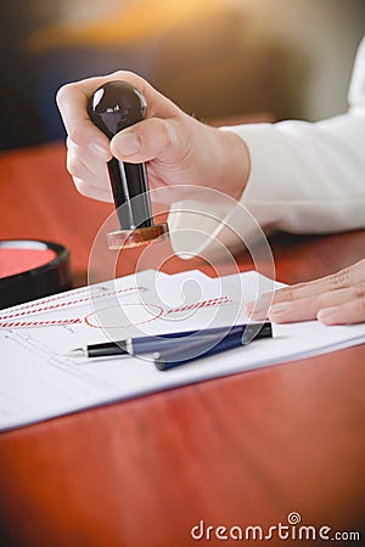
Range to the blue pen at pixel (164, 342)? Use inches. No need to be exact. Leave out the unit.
31
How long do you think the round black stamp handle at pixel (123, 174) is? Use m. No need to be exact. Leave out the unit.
0.09
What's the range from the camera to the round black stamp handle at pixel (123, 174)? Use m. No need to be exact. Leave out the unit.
0.86
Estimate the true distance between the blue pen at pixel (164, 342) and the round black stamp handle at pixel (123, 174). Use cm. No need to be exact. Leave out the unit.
12
